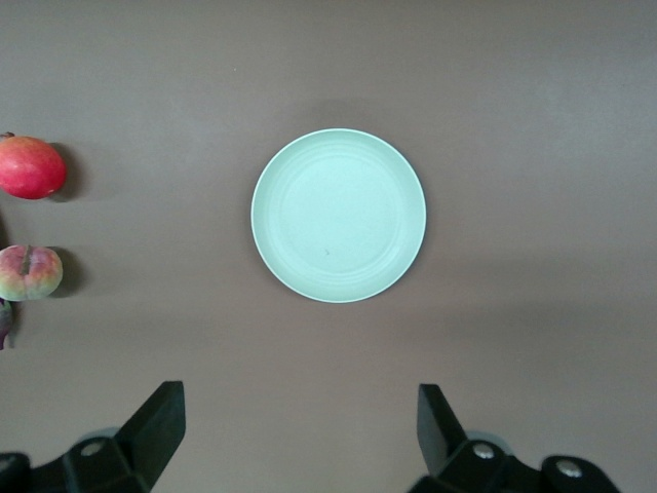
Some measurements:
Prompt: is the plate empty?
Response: Yes, there's nothing on it.

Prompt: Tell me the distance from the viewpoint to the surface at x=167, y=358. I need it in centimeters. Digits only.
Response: 58.1

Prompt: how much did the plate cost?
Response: Can't tell from a photo.

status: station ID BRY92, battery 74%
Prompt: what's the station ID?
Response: BRY92

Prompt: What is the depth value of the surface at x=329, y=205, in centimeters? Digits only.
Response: 52.8

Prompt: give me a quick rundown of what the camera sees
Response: A pale mint-green plate sits on a plain grey-brown surface. Along the left edge there's a red pomegranate-like fruit, a peach-like fruit and part of a small purplish item. Two black gripper fingers poke in from the bottom corners.

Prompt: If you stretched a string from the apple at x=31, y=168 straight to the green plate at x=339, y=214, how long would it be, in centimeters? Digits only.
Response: 39.3

